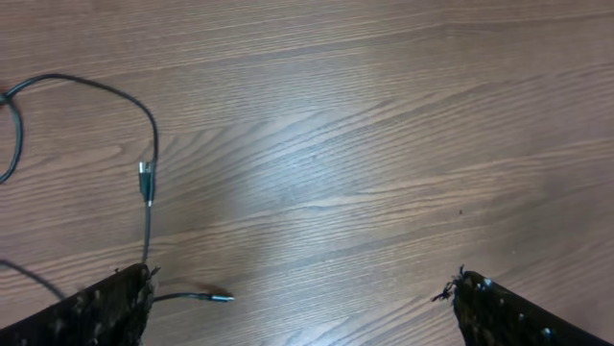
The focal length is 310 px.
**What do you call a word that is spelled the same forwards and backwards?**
It is called a palindrome.

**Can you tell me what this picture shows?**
It shows a mostly bare brown wooden-looking surface with thin dark cables and connectors on the left, seen between the dark fingers of a gripper.

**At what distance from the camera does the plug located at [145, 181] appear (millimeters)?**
I'd say 385 millimeters.

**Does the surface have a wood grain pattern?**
Yes, it has a brown wood grain pattern.

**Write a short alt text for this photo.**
Dark cables lie at the left of a brown wood-grain surface, with two black gripper fingers at the bottom corners.

